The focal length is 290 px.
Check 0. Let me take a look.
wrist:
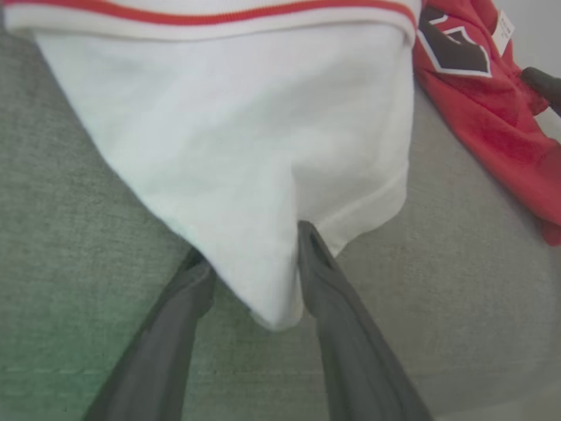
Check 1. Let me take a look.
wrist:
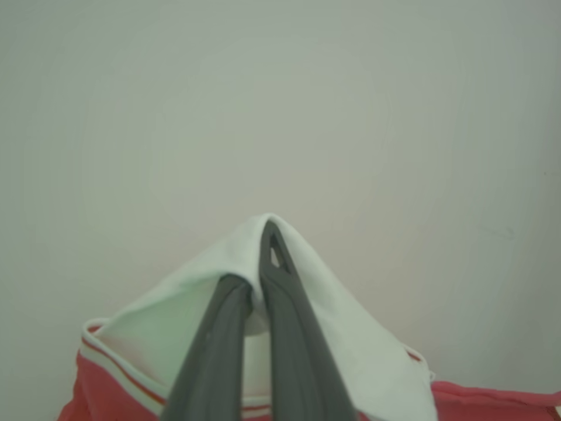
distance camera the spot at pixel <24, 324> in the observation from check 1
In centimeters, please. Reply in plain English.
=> 24.0cm from the camera.
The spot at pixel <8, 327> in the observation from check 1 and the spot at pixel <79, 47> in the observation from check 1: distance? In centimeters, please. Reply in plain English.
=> About 28.6cm.
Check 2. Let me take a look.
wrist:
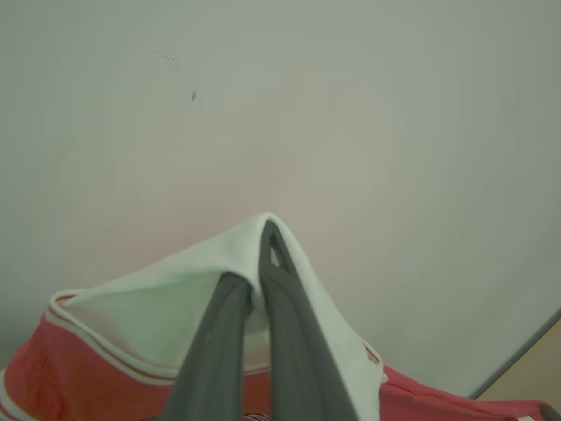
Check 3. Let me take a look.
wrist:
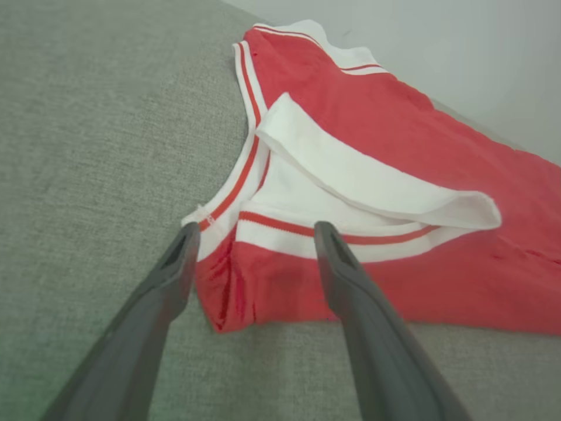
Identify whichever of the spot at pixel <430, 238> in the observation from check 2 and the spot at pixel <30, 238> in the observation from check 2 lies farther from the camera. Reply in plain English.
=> The spot at pixel <430, 238> in the observation from check 2, by depth.
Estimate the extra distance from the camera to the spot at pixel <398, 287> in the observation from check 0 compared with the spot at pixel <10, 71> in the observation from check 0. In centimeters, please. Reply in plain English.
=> About 6.3cm.
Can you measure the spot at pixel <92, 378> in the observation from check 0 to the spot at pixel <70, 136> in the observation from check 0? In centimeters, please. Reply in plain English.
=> Approximately 7.2cm.
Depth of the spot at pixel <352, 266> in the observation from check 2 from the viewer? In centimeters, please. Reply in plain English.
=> 50.5cm.
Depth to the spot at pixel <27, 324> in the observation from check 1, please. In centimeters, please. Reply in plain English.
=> The camera is 24.3cm from the spot at pixel <27, 324> in the observation from check 1.
